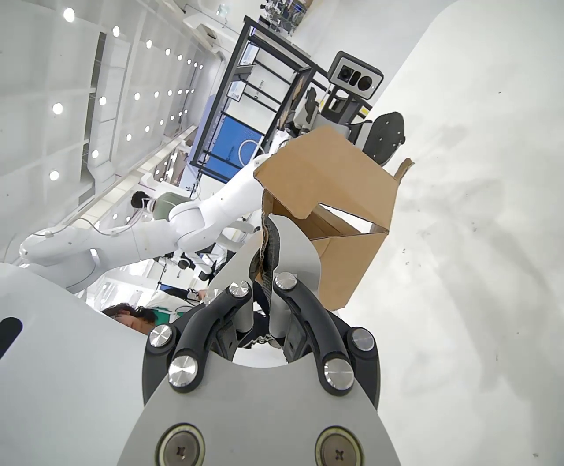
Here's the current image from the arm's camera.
| the spot at pixel column 147, row 20 distance from viewpoint (mm) | 3745 |
| the spot at pixel column 103, row 327 distance from viewpoint (mm) | 308 |
| the spot at pixel column 96, row 444 distance from viewpoint (mm) | 209 |
